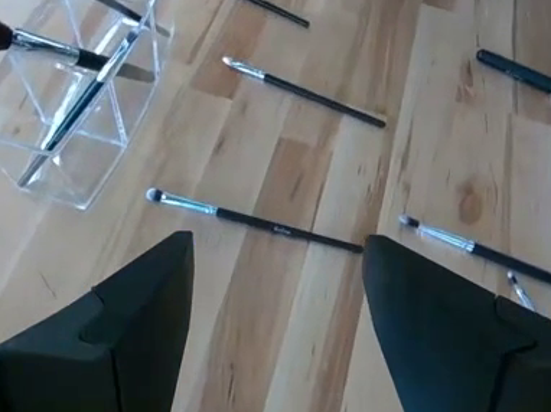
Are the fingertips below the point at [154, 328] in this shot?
No.
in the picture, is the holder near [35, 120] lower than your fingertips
No.
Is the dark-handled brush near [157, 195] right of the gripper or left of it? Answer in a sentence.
Relative to my fingers, the dark-handled brush near [157, 195] is on my left.
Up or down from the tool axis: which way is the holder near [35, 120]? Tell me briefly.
It's down.
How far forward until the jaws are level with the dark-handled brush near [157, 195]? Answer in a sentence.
Ignoring sideways offset, the dark-handled brush near [157, 195] is ahead of the fingertips along the tool axis by 21.0 cm.
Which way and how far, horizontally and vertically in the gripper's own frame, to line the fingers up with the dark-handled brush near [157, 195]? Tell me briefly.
The gripper should go 7.3 cm left and 7.0 cm down.
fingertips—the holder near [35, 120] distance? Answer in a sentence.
The distance separating the holder from the fingertips is 30.3 cm.
